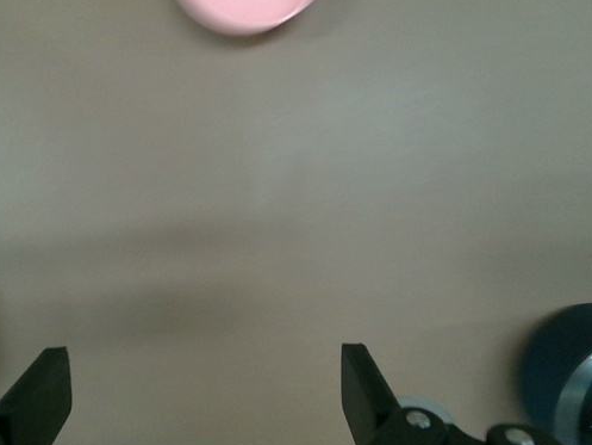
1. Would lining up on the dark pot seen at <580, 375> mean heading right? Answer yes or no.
yes
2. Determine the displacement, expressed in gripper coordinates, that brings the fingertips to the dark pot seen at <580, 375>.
right 29.0 centimeters, down 11.6 centimeters and forward 19.0 centimeters
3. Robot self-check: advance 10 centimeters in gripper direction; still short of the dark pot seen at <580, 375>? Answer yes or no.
yes
